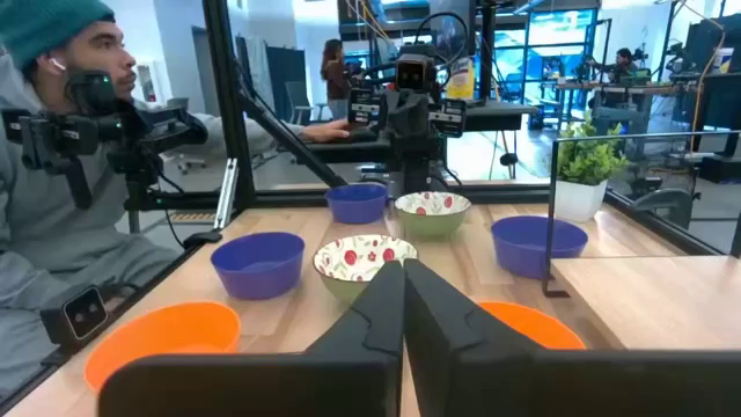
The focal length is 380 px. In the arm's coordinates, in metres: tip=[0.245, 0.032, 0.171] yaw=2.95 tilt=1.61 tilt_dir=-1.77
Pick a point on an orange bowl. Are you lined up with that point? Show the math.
Orange bowl: at (189, 328)
Spot straight below the gripper: below the image
Error right in the image ≈ -0.187 m
Error up in the image ≈ 0.210 m
Image right, in the arm's axes = (cos(yaw), sin(yaw)) = (cos(2.95), sin(2.95)) = (-0.982, 0.190)
Image up, in the arm's axes = (-sin(yaw), cos(yaw)) = (-0.190, -0.982)
Move = error right · image right + error up · image up = -0.187 · (-0.982, 0.190) + 0.210 · (-0.190, -0.982) = (0.144, -0.242) m
New position = tip + move = (0.245, 0.032) + (0.144, -0.242) = (0.389, -0.210) m
Length of the move = √(0.144² + (-0.242)²) = 0.282 m
Lined up (within 0.02 m)? 0.282 ≥ 0.02, so no
